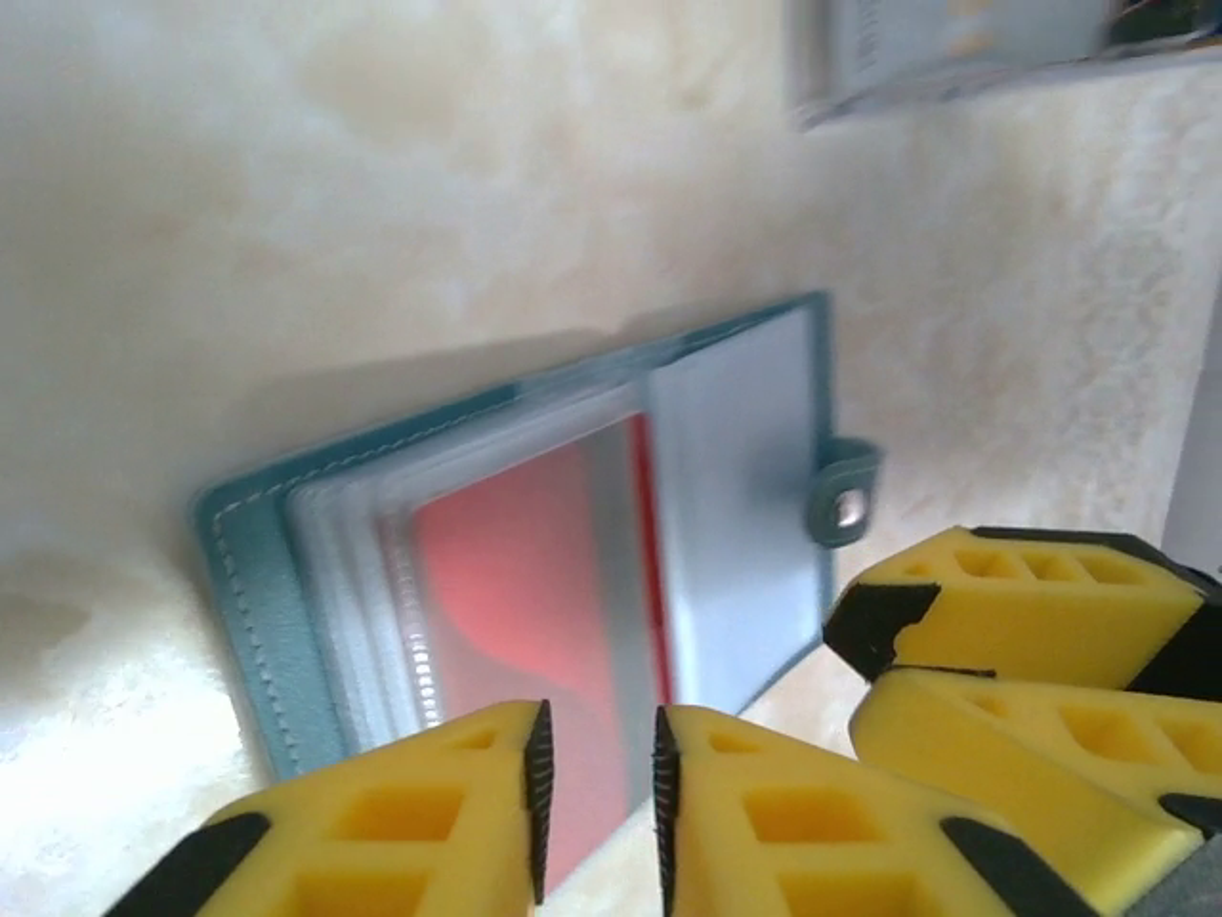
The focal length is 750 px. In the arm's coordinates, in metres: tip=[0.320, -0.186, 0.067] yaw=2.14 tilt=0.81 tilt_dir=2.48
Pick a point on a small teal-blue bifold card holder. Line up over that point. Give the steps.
Small teal-blue bifold card holder: at (251, 575)
Where the gripper would land: (446, 646)
Gap right in the image: about -0.024 m
Gap up in the image: about 0.015 m
Image right, in the arm's axes = (cos(yaw), sin(yaw)) = (cos(2.14), sin(2.14)) = (-0.539, 0.842)
Image up, in the arm's axes = (-sin(yaw), cos(yaw)) = (-0.842, -0.539)
Move = gap right * image right + gap up * image up = -0.024 * (-0.539, 0.842) + 0.015 * (-0.842, -0.539) = (0.000, -0.028) m
Goal = tip + move = (0.320, -0.186) + (0.000, -0.028) = (0.320, -0.214) m
Length of the move = sqrt(0.000^2 + (-0.028)^2) = 0.028 m
Already lined up (within 0.02 m)? 0.028 >= 0.02, so no
